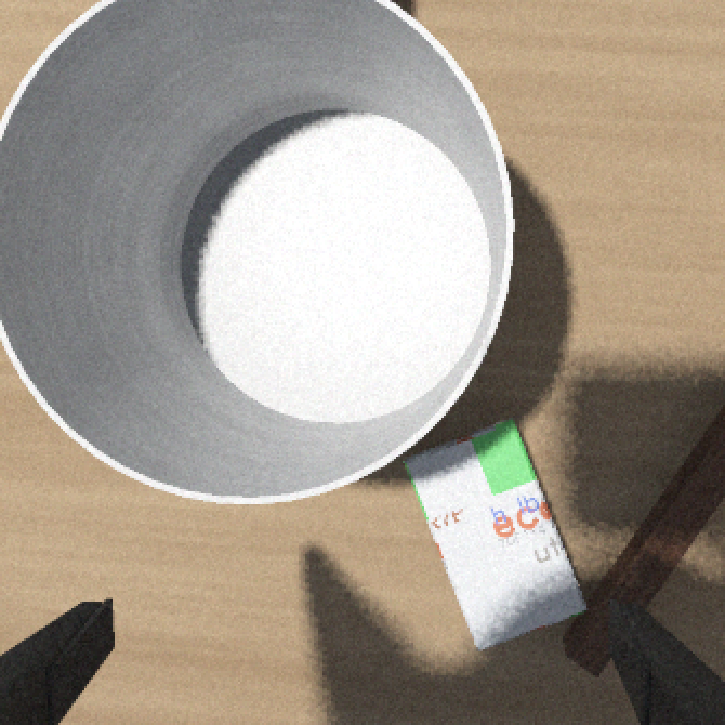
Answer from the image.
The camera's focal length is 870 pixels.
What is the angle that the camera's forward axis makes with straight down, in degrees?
9
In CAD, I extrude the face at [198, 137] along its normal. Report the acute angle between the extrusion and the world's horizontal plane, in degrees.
4
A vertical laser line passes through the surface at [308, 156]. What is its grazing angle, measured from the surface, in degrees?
90
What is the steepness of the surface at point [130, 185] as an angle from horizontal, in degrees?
87
